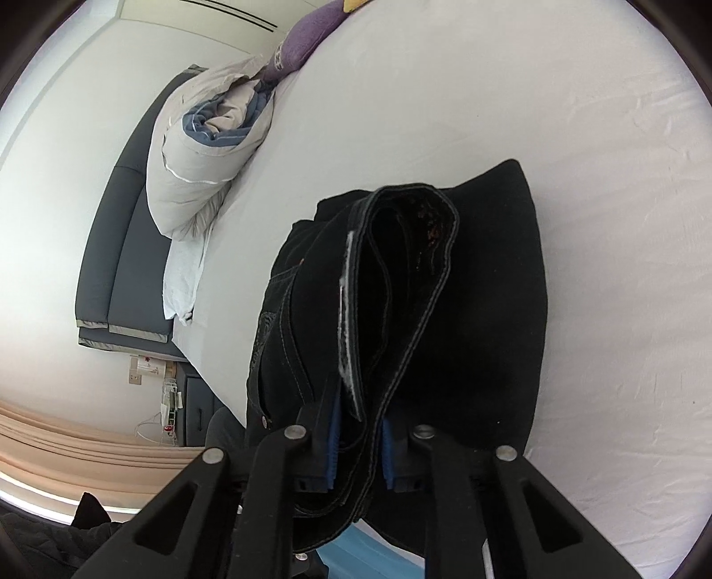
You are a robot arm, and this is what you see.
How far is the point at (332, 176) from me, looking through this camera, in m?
Roughly 0.271 meters
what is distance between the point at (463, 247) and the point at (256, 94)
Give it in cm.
Roughly 89.0 centimeters
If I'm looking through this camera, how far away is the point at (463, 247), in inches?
Roughly 5.1 inches
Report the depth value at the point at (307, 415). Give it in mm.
Roughly 90 millimeters
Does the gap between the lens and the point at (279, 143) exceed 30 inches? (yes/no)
No
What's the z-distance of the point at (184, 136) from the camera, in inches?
Roughly 17.1 inches
